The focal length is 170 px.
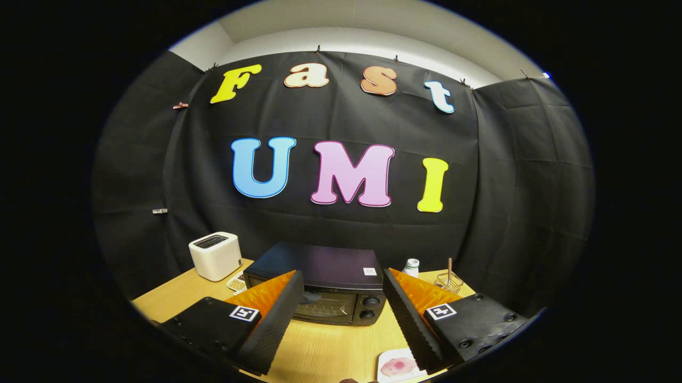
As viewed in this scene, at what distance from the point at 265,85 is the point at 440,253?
57.04 inches

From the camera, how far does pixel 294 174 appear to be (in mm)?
731

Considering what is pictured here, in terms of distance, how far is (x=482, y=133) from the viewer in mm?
828

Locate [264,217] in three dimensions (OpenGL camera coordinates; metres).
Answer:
(-0.369, -0.098, -0.727)

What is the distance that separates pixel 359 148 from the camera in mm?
761

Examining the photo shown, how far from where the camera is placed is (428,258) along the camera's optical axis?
2.732ft

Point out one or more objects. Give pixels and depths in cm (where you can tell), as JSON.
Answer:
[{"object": "small dish", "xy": [236, 283], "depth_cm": 45.6}, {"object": "stick", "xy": [449, 267]}, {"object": "white pop-up toaster", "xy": [215, 255], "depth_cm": 45.0}, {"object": "dark toaster oven", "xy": [327, 287], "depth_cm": 30.9}, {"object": "white plate", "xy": [396, 367]}, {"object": "small white bottle", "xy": [411, 266], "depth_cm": 43.8}]

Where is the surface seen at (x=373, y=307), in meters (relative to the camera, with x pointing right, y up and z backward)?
(0.061, -0.267, -0.301)

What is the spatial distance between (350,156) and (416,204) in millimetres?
408

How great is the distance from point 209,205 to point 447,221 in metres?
1.244

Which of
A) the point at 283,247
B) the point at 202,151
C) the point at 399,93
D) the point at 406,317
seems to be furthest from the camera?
the point at 399,93

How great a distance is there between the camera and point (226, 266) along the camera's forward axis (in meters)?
0.501

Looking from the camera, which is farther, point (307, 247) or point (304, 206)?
point (304, 206)

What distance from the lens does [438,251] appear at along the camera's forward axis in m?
0.838

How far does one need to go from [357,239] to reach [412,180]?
1.356ft

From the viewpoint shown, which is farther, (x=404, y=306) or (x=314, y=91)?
(x=314, y=91)

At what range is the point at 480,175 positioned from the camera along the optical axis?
83.2 cm

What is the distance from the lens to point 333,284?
32.1cm
